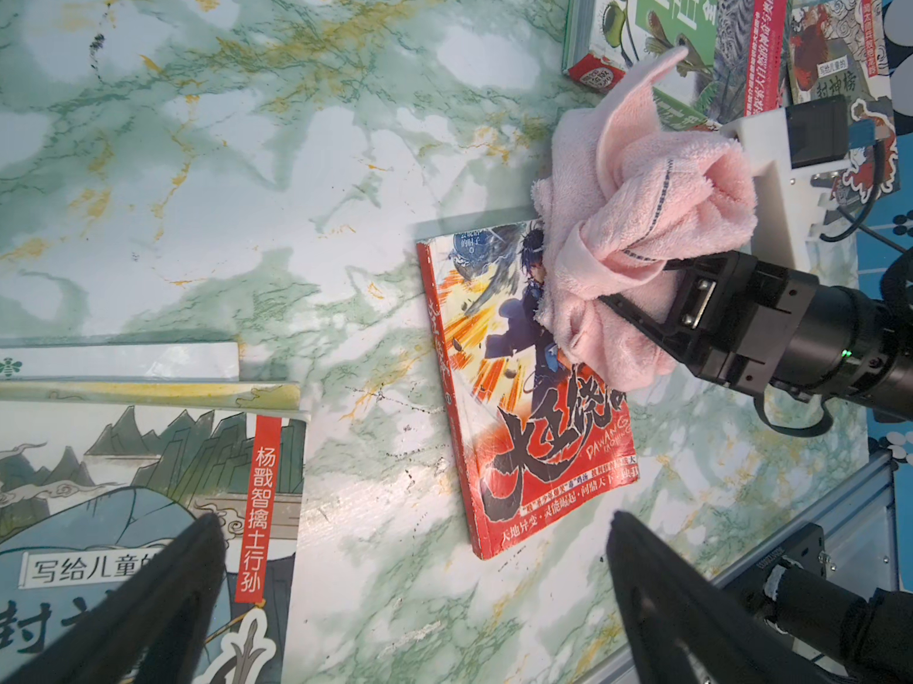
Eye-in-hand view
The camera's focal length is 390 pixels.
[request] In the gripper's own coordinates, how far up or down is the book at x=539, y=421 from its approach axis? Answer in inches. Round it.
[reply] 4 down
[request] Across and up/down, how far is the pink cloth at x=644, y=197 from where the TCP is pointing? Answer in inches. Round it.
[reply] 5 to the right / 2 up
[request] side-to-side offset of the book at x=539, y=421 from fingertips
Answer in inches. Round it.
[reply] 4 to the right
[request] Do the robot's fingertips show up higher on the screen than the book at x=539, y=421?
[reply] no
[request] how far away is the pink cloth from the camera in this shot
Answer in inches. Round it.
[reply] 8
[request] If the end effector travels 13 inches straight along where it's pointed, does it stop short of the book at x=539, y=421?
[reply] no
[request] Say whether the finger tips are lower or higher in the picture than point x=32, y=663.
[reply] higher
